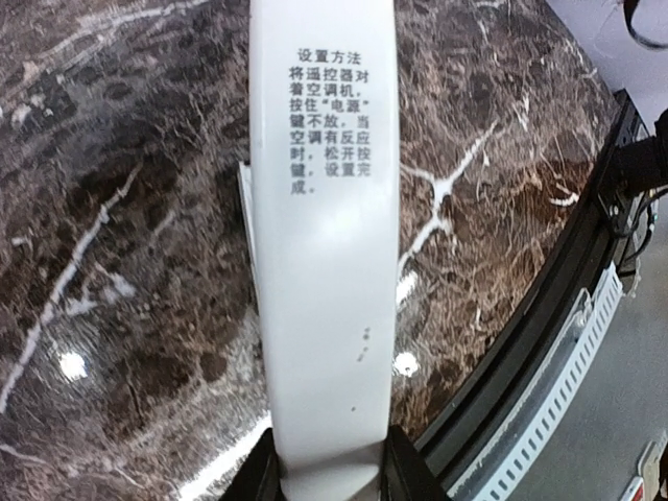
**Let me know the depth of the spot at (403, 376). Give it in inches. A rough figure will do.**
It's 8 inches away.

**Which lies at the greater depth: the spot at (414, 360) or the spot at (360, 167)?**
Looks like the spot at (414, 360).

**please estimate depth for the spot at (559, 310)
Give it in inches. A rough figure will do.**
Somewhere near 11 inches.

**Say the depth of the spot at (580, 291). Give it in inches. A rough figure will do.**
11 inches, roughly.

